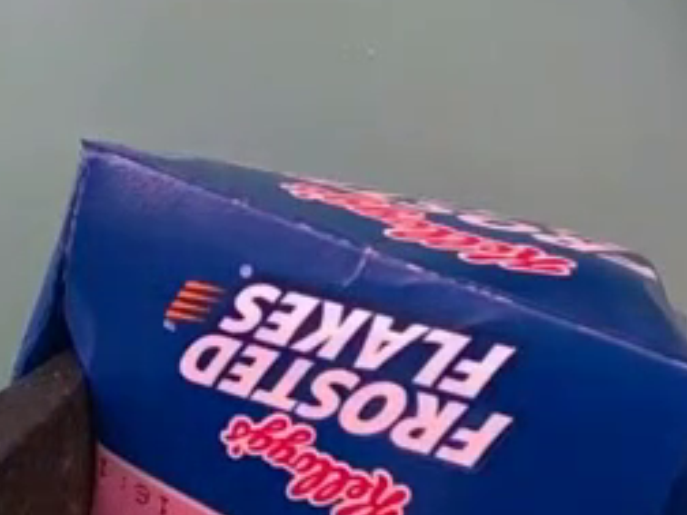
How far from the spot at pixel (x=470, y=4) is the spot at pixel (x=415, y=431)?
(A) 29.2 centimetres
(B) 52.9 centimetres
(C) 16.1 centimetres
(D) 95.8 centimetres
(C)
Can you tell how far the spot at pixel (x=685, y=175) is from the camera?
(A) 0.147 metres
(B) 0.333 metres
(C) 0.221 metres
(C)
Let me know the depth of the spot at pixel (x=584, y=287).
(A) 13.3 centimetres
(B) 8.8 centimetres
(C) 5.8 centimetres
(B)
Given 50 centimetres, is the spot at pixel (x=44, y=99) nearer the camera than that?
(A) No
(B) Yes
(B)
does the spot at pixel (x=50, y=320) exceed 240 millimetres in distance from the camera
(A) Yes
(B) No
(B)
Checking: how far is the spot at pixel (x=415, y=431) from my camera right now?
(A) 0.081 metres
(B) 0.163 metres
(A)
